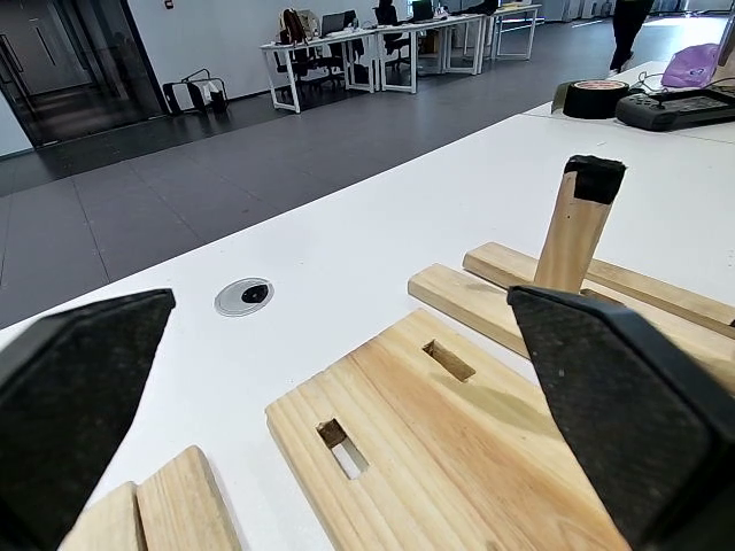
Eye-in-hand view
**Question:** Depth reading at the spot at <301, 245>, in inches? Reply in plain English.
**Answer:** I'd say 17.6 in.

**Question:** The spot at <551, 491> or the spot at <433, 268>, farther from camera? Reply in plain English.
**Answer:** The spot at <433, 268> is more distant.

**Question:** Is the spot at <434, 506> farther from the camera than the spot at <427, 333>? Answer yes or no.
**Answer:** No.

**Question:** Distance of the spot at <457, 239> from the lens, in inches? Reply in plain English.
**Answer:** I'd estimate 16.6 in.

